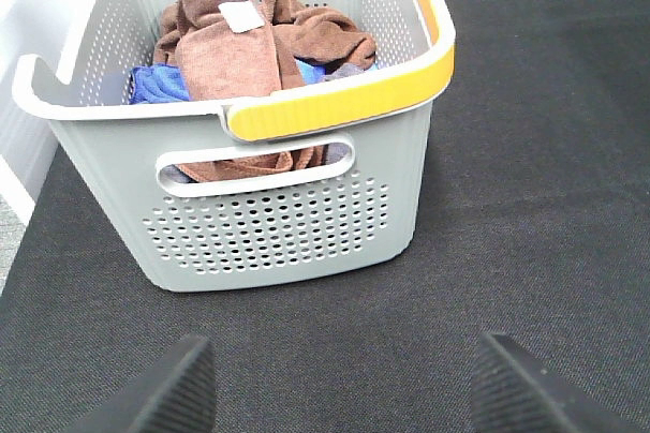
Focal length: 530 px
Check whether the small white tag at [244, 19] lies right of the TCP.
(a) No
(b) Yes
(a) No

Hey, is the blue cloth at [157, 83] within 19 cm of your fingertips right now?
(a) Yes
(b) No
(b) No

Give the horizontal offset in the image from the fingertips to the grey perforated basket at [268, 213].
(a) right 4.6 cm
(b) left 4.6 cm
(b) left 4.6 cm

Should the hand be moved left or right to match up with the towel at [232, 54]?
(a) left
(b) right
(a) left

